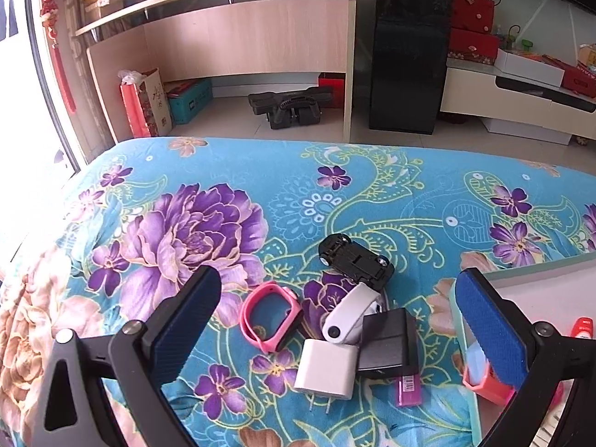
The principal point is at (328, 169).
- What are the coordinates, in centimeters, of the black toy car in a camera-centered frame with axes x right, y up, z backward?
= [1.9, -7.0, -24.9]
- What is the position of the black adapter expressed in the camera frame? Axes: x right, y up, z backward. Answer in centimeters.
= [3.8, -11.4, -18.1]
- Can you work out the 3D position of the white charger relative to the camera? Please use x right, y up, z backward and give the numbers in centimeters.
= [-0.6, -13.2, -17.1]
